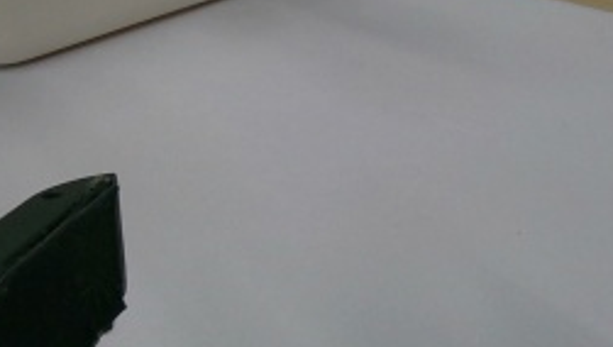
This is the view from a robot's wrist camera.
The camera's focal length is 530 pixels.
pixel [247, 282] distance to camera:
20 cm
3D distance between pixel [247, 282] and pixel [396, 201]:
7 cm
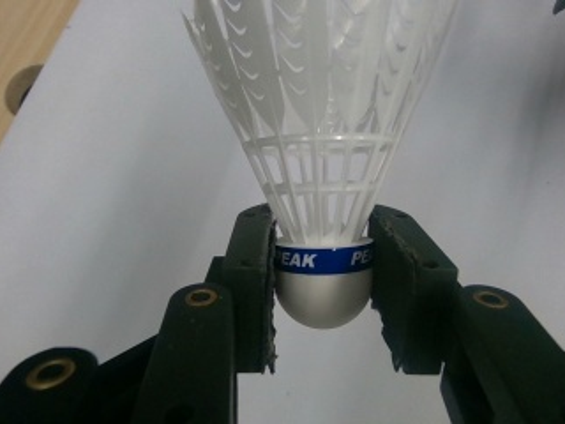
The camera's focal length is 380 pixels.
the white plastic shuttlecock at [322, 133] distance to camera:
7 cm
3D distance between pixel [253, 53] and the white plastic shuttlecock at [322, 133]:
2 cm
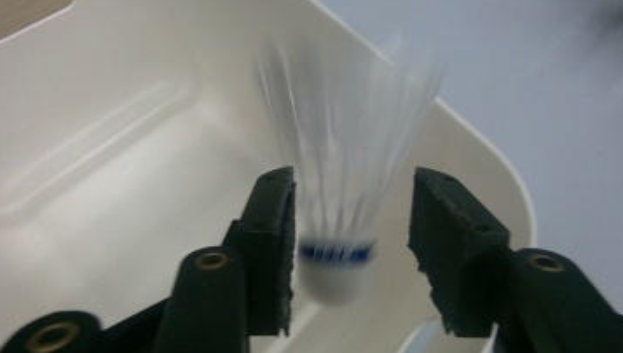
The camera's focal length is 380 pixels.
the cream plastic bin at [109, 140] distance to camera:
28 cm
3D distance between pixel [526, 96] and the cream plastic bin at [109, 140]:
36 cm
